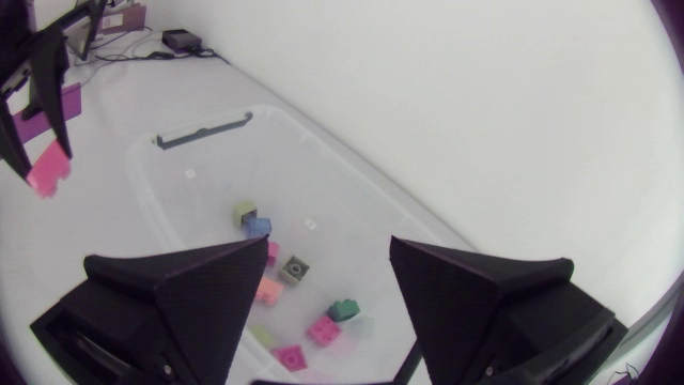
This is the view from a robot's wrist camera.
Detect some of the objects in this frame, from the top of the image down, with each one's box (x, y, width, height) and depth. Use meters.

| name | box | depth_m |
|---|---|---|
| clear plastic bin | [127, 106, 341, 279] | 0.281 |
| light green toy block | [233, 200, 25, 28] | 0.337 |
| blue toy block | [246, 217, 25, 21] | 0.324 |
| light green toy block | [248, 324, 28, 27] | 0.221 |

